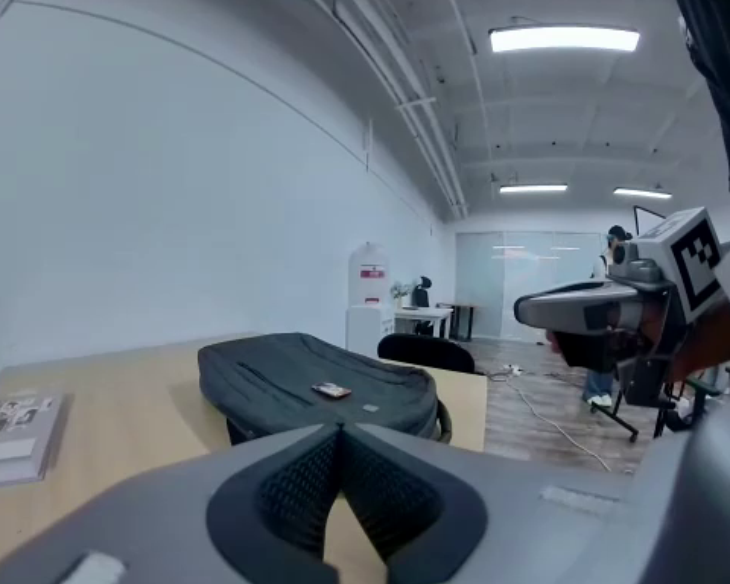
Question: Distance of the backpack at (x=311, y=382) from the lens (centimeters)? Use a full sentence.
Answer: The z-distance from the camera to the backpack at (x=311, y=382) is 38.3 cm.

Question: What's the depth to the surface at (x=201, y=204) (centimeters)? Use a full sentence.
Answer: Along the camera's viewing axis, the surface at (x=201, y=204) is 75.2 cm out.

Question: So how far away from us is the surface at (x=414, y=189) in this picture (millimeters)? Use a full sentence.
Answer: The surface at (x=414, y=189) sits 3057 mm from the camera.

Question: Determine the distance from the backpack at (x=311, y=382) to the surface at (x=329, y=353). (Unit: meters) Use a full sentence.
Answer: In the real scene, the backpack at (x=311, y=382) and the surface at (x=329, y=353) are separated by 0.138 m, point to point.

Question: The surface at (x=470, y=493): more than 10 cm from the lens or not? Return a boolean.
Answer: False

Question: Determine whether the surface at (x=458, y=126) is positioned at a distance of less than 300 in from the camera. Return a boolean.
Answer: True

